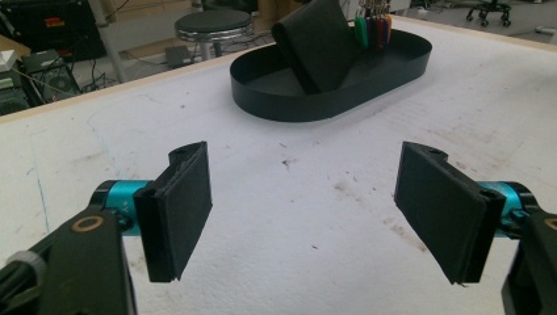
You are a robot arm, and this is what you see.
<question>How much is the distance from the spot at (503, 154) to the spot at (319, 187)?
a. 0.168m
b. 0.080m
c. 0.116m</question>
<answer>a.</answer>
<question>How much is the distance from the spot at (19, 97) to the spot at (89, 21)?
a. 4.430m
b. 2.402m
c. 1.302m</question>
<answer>c.</answer>
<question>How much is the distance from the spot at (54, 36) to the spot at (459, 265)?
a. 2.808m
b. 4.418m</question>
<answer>a.</answer>
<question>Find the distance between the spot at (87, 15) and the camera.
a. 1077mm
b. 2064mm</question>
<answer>b.</answer>
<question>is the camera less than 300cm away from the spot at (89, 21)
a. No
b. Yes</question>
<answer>b.</answer>
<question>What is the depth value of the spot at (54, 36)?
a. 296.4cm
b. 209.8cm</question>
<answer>b.</answer>
